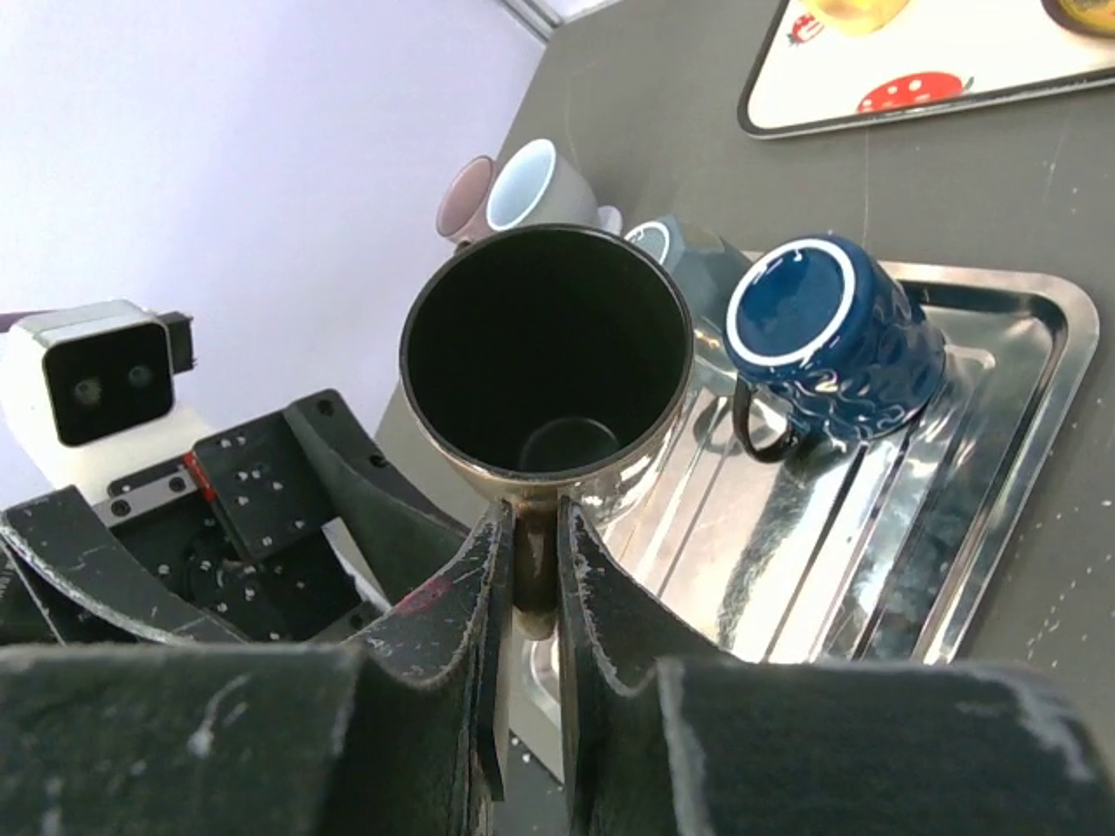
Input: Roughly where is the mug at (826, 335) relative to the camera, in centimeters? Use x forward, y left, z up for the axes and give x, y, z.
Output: (31.9, -12.6, 4.2)
